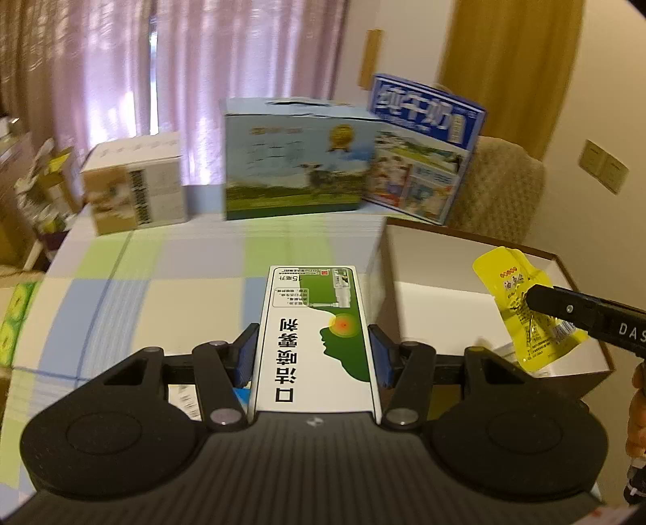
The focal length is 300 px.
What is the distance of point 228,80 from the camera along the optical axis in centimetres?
118.4

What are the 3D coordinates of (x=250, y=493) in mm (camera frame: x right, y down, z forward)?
(-11, 40, 39)

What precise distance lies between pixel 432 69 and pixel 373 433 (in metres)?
0.754

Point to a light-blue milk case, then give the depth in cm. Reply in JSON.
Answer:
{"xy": [298, 161], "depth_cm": 51.0}

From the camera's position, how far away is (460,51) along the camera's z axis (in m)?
0.512

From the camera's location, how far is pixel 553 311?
154mm

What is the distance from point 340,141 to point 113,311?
0.460 metres

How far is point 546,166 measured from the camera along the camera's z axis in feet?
2.462

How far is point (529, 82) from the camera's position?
1.879 ft

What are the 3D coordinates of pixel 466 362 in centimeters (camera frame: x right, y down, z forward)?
(4.7, 3.3, 8.1)

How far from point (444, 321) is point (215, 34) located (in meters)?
1.389

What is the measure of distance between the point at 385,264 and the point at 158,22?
4.558 feet

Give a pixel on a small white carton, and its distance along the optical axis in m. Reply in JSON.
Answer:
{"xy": [133, 190], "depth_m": 0.432}

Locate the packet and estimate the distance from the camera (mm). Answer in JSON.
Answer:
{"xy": [521, 282], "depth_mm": 192}

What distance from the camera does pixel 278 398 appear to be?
3.27 inches

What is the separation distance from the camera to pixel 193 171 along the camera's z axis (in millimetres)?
1419

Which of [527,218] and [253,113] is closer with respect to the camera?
[253,113]

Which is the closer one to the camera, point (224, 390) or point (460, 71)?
point (224, 390)

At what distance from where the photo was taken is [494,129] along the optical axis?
664 millimetres

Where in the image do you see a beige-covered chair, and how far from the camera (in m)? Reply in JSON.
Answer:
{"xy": [500, 190], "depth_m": 0.734}

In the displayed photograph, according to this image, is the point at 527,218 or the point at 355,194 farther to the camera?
the point at 527,218

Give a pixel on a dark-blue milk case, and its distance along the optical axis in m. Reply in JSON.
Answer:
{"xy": [424, 149], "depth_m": 0.554}

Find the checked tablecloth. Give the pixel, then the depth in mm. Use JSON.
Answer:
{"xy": [161, 274], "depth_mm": 421}
